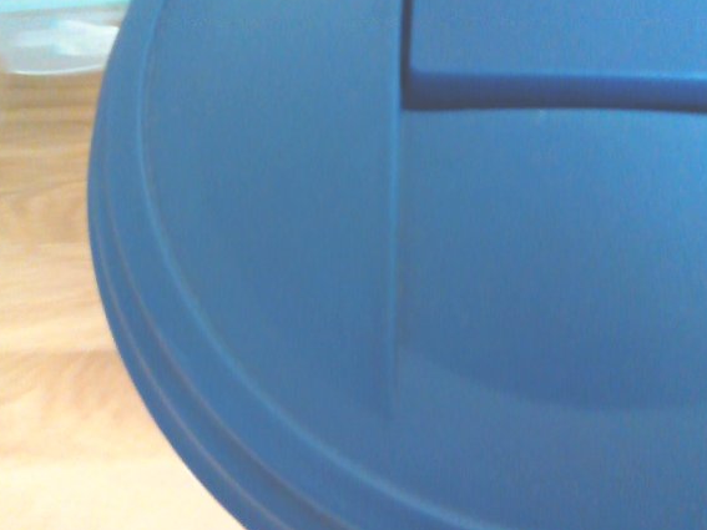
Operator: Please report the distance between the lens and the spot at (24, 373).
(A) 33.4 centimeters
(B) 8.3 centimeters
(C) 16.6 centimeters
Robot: A
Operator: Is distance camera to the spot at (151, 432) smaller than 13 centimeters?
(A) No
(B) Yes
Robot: A
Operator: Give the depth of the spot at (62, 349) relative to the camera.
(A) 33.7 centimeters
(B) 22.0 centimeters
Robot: A
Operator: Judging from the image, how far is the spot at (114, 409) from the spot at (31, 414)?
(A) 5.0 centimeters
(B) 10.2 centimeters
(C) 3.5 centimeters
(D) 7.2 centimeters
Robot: C
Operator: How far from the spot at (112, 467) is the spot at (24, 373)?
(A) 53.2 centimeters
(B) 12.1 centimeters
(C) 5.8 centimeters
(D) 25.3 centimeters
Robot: C
